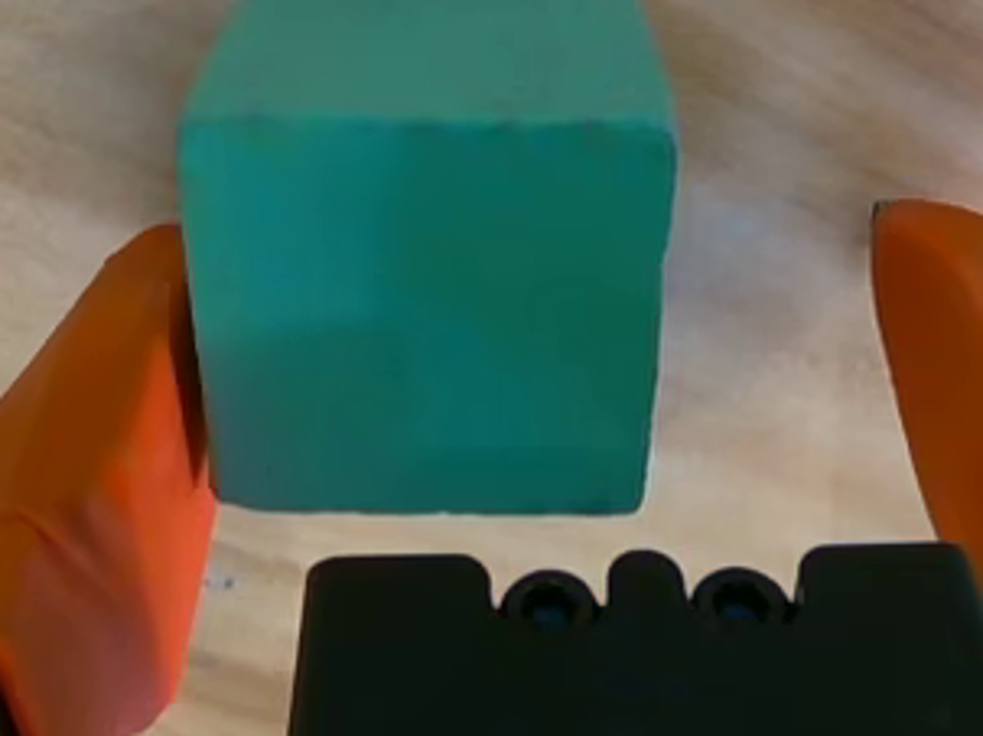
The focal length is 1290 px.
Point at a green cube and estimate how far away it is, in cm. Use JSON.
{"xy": [428, 232], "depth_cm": 10.6}
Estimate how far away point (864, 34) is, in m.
0.140
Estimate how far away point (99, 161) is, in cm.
14.7
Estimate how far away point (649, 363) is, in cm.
11.1
